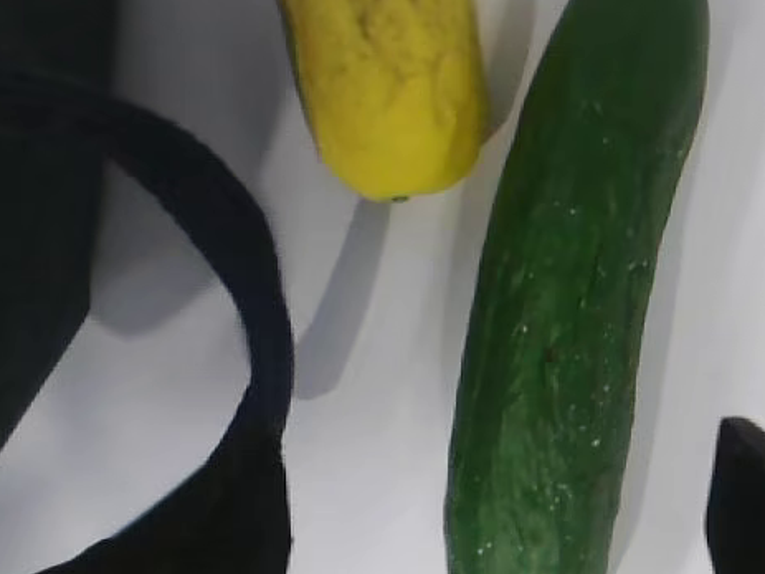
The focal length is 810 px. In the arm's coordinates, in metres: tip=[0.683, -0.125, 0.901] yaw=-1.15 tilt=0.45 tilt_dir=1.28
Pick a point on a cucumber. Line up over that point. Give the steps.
Cucumber: pixel (572, 321)
Where the gripper would land: (580, 385)
Offset right in the picture ≈ -0.001 m
Offset up in the picture ≈ 0.014 m
Picture right, in the arm's axes = (cos(yaw), sin(yaw)) = (cos(-1.15), sin(-1.15)) = (0.408, -0.913)
Picture up, in the arm's axes = (-sin(yaw), cos(yaw)) = (0.913, 0.408)
Move = offset right · picture right + offset up · picture up = -0.001 · (0.408, -0.913) + 0.014 · (0.913, 0.408) = (0.012, 0.007) m
Goal = tip + move = (0.683, -0.125) + (0.012, 0.007) = (0.695, -0.118) m
Distance to move = √(0.012² + 0.007²) = 0.014 m
Lined up before moving (within 0.02 m)? 0.014 < 0.02, so yes
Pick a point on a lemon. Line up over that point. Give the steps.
Lemon: pixel (384, 63)
Where the gripper would land: (580, 385)
Offset right in the picture ≈ -0.046 m
Offset up in the picture ≈ 0.070 m
Picture right, in the arm's axes = (cos(yaw), sin(yaw)) = (cos(-1.15), sin(-1.15)) = (0.408, -0.913)
Picture up, in the arm's axes = (-sin(yaw), cos(yaw)) = (0.913, 0.408)
Move = offset right · picture right + offset up · picture up = -0.046 · (0.408, -0.913) + 0.070 · (0.913, 0.408) = (0.045, 0.071) m
Goal = tip + move = (0.683, -0.125) + (0.045, 0.071) = (0.728, -0.054) m
Distance to move = √(0.045² + 0.071²) = 0.084 m
Lined up before moving (within 0.02 m)? 0.084 ≥ 0.02, so no
